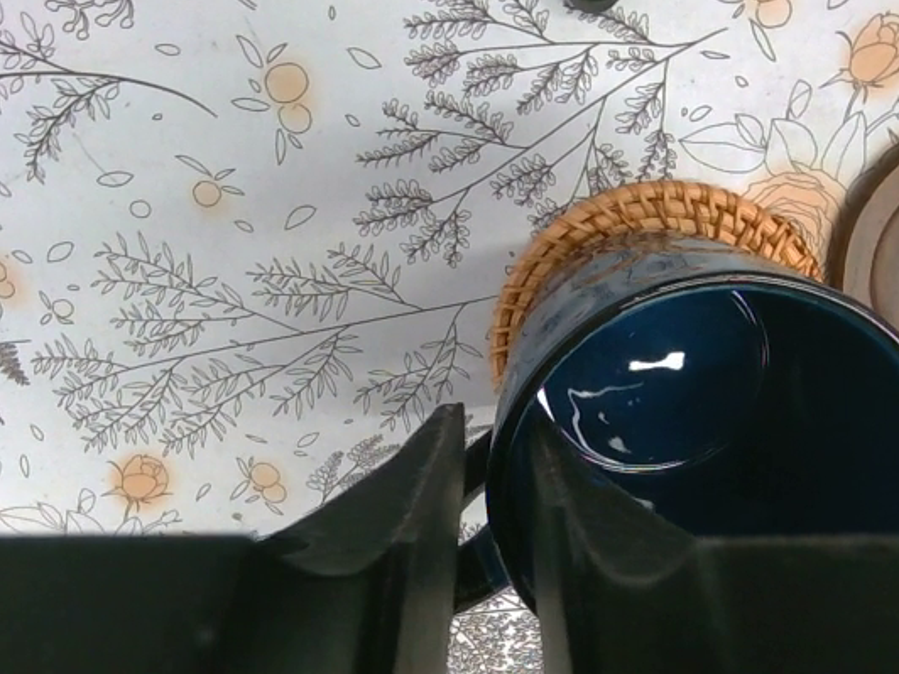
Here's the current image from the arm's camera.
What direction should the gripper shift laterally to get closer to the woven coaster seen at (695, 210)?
right
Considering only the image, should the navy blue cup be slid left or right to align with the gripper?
left
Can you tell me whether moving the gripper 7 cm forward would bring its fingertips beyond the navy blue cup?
Yep
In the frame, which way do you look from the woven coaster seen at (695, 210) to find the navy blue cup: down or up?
down
